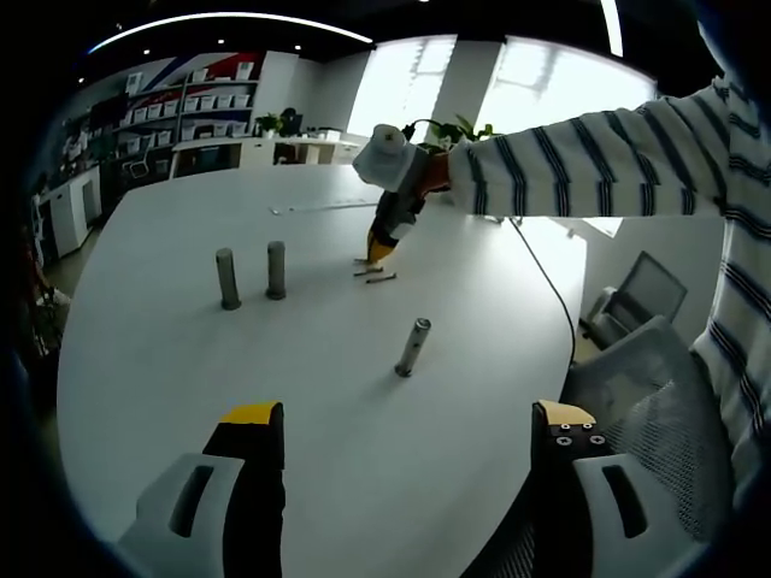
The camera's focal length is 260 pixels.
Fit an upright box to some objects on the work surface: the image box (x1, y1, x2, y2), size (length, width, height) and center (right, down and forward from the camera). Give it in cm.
1. metal cylinder: [395, 318, 431, 377]; [1.4, 1.0, 6.4]; [2.2, 5.5, 21.9] cm

